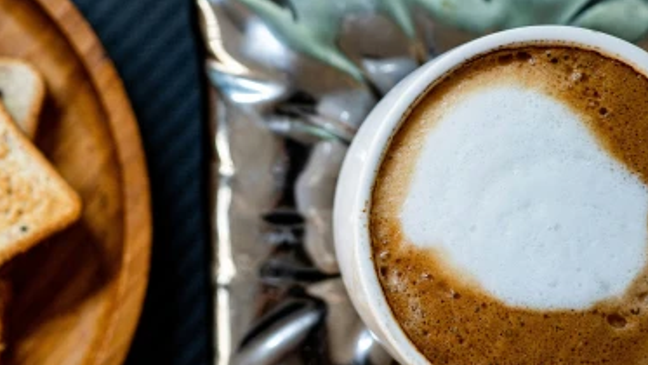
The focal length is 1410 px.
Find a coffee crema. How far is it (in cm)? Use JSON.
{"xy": [546, 226], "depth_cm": 30.9}
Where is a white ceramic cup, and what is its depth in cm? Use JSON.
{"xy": [362, 235], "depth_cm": 31.1}
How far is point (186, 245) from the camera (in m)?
0.42
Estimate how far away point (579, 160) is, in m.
0.31
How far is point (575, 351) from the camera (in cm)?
31.5
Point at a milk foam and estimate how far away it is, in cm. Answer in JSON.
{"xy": [527, 202], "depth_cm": 30.9}
